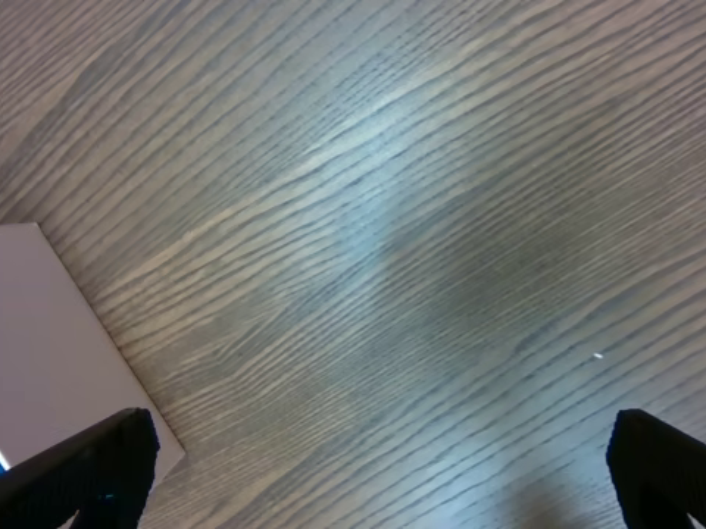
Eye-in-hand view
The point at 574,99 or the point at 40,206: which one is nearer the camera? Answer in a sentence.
The point at 574,99 and the point at 40,206 differ in depth, and the closer of them is the point at 574,99.
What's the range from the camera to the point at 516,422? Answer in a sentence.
The picture puts the point at 516,422 at a depth of 29.3cm.
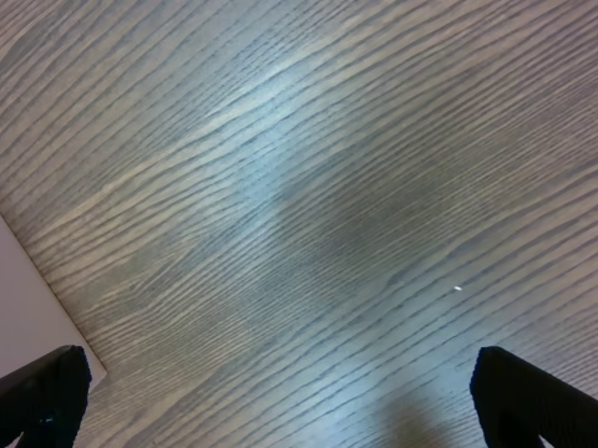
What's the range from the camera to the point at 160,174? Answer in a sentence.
The picture puts the point at 160,174 at a depth of 28.6cm.
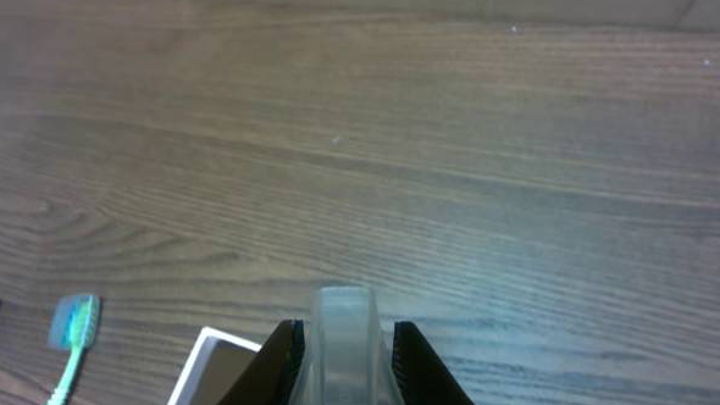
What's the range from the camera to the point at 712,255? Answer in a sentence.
The picture puts the point at 712,255 at a depth of 24.4cm.
